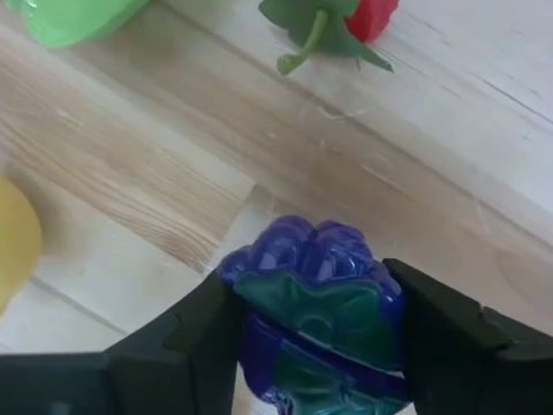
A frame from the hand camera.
1. So how far away from us is the spot at pixel (123, 62) in this picture, in cm? Just the number.
12.8
2. So how far away from us is the spot at pixel (399, 309) in this picture, in cm? Just the number.
8.4
3. So how far away from us is the spot at pixel (489, 187) in this picture, in cm? Just the number.
12.1
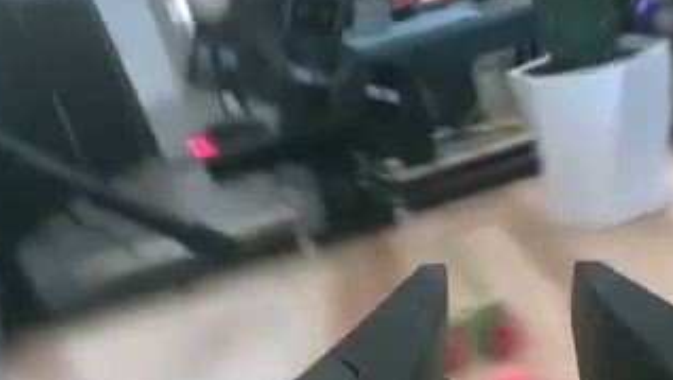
4. So how far away from us is the spot at pixel (531, 370) in this picture, in cm? Just the number.
42.6
5. So how far away from us is the spot at pixel (88, 336) in this picture, in cm? Just the number.
73.7
6. So how far away from us is the spot at pixel (495, 149) in this picture, in cm? Just the number.
83.7
